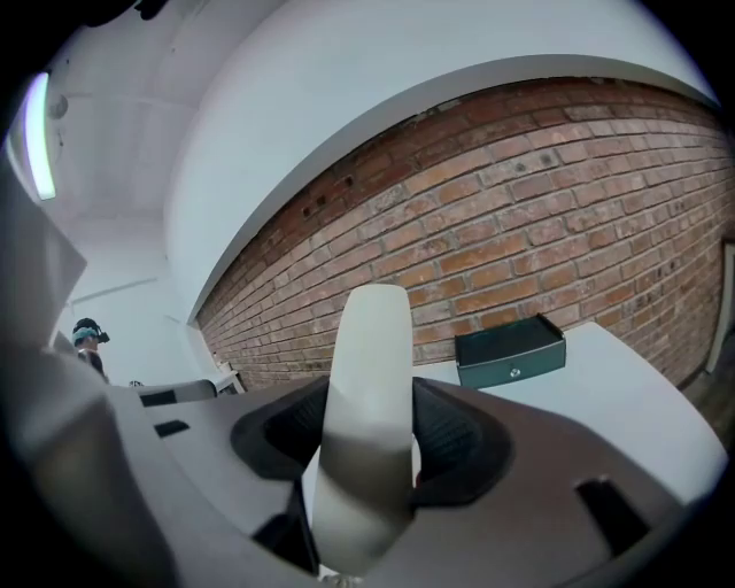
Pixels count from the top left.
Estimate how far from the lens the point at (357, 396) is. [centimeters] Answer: 8.4 cm
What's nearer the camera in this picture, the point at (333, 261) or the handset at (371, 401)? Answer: the handset at (371, 401)
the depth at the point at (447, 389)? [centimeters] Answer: 7.2 cm
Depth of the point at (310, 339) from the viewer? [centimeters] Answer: 72.2 cm
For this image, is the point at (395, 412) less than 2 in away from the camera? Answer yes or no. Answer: no
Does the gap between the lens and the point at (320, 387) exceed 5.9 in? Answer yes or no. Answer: no
